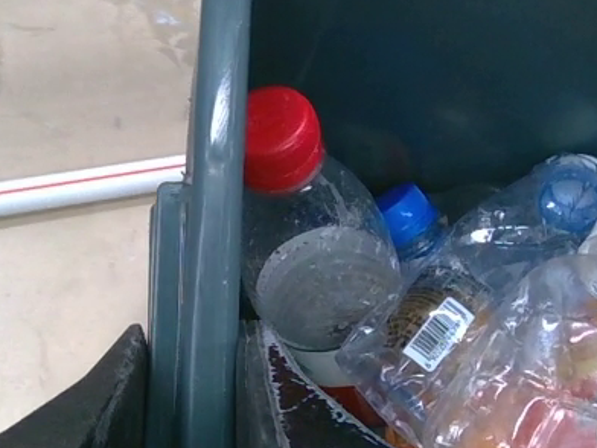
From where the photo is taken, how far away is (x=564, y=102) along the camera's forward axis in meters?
0.266

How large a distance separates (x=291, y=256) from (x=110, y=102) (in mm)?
354

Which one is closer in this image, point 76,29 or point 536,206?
point 536,206

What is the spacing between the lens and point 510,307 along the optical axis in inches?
8.84

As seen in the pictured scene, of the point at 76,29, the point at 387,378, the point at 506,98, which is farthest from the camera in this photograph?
the point at 76,29

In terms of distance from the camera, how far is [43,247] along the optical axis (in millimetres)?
471

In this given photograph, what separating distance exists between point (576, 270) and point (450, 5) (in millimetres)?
96

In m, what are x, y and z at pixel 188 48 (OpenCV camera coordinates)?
(-0.095, -0.150, 0.553)

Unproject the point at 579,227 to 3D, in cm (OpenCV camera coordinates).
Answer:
(10.8, 0.1, 26.5)

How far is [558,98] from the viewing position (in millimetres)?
263

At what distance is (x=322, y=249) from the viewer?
22.0 cm

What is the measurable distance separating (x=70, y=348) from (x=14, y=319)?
0.045 metres

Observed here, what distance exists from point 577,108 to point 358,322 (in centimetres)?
12.5

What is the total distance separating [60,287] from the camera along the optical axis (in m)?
0.466

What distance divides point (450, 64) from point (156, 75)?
0.348 meters

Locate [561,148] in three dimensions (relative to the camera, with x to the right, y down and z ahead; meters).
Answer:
(0.113, -0.033, 0.295)

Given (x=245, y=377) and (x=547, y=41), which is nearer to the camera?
(x=245, y=377)

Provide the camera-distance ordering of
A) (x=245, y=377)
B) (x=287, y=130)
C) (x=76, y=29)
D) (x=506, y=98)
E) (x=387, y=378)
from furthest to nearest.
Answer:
(x=76, y=29)
(x=506, y=98)
(x=387, y=378)
(x=287, y=130)
(x=245, y=377)

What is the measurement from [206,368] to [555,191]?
20.6 centimetres

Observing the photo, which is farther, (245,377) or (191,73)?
(191,73)

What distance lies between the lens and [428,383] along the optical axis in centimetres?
22.2

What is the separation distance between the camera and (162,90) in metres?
0.535

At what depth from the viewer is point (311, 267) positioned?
0.724 ft
